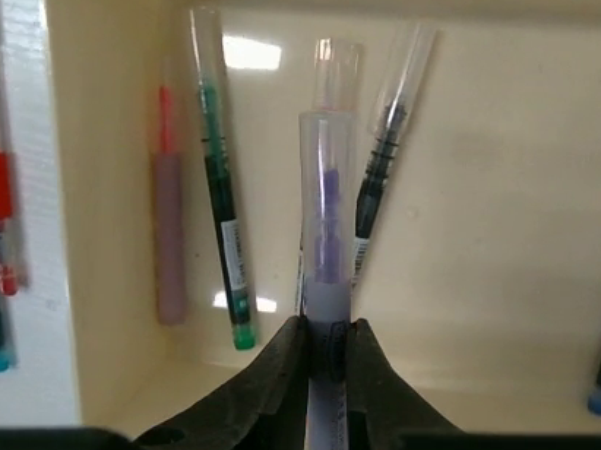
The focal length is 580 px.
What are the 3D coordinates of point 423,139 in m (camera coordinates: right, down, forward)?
(0.049, -0.034, 0.226)

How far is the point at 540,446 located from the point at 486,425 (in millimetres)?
208

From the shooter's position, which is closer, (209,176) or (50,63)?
(50,63)

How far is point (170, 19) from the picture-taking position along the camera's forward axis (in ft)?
0.765

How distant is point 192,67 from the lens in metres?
0.236

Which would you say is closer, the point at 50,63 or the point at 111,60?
the point at 50,63

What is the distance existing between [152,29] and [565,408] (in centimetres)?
22.8

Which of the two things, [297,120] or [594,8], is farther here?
[297,120]

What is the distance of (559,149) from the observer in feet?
0.708

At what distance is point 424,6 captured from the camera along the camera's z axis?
8.05 inches

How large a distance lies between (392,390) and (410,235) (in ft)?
0.480

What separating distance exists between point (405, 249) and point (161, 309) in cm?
10.9

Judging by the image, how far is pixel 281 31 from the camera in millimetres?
228

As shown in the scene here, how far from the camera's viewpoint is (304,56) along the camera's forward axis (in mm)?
228

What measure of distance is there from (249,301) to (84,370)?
75 millimetres

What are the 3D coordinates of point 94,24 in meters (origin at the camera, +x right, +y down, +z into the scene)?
(-0.066, -0.065, 0.195)

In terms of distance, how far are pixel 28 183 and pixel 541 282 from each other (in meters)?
0.228

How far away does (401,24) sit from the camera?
21.8 centimetres

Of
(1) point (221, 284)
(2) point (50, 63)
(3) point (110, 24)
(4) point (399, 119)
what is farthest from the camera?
(1) point (221, 284)

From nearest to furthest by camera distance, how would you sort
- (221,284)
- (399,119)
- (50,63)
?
(50,63)
(399,119)
(221,284)

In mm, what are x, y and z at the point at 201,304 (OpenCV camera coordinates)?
(-44, 36, 260)

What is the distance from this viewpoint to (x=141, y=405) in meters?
0.233

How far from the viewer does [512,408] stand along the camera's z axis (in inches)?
9.09
